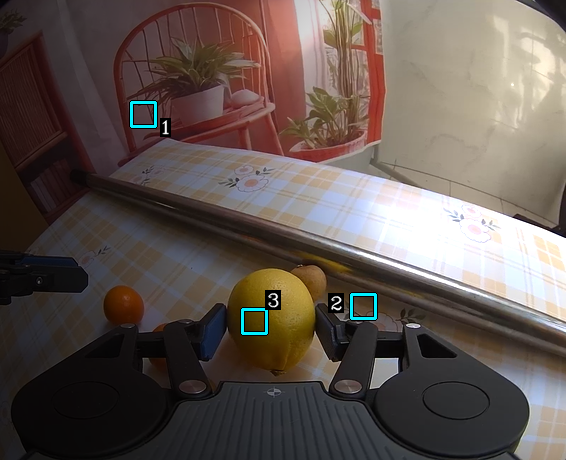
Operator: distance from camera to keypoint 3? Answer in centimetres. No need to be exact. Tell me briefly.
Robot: Keypoint 3 appears at a camera distance of 12 centimeters.
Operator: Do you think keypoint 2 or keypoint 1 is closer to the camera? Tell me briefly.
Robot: Depth-wise, of keypoint 2 and keypoint 1, the nearer is keypoint 2.
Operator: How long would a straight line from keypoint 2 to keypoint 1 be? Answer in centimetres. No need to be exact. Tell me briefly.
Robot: The distance of keypoint 2 from keypoint 1 is about 64 centimeters.
